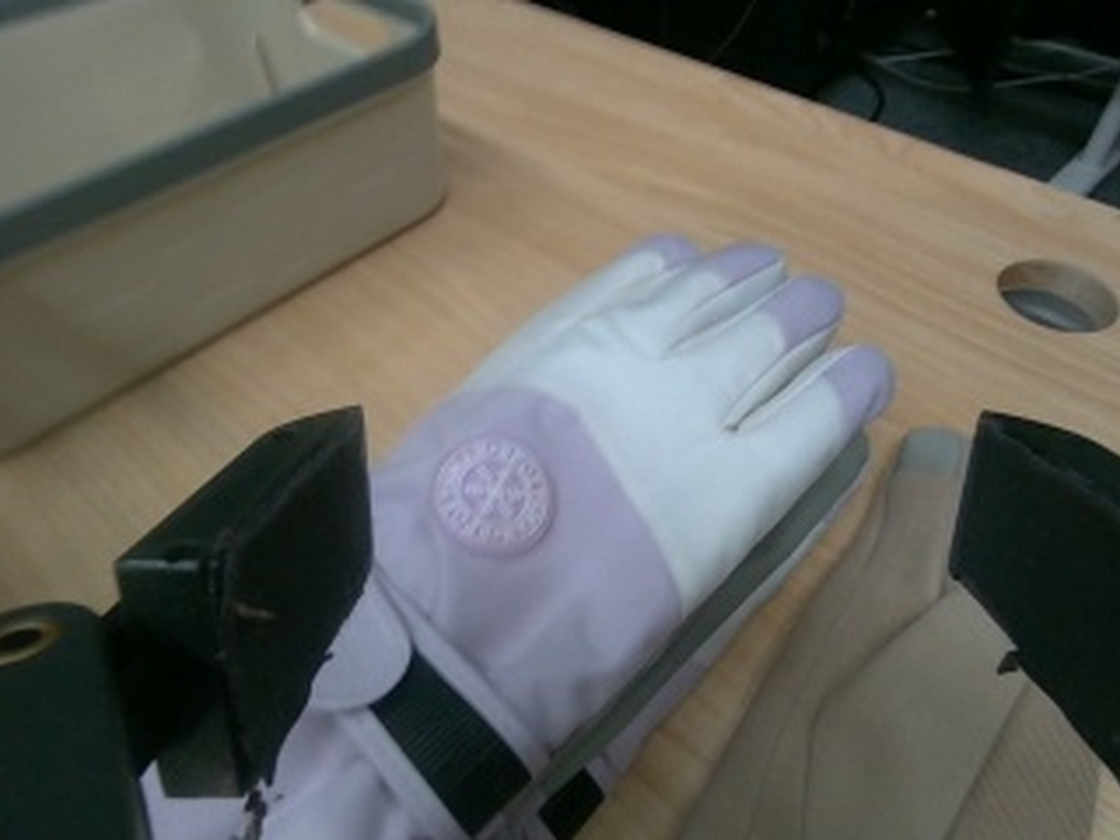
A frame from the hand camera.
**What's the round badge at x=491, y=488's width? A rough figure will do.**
To fit around the round badge at x=491, y=488, the fingers should spread 27 millimeters.

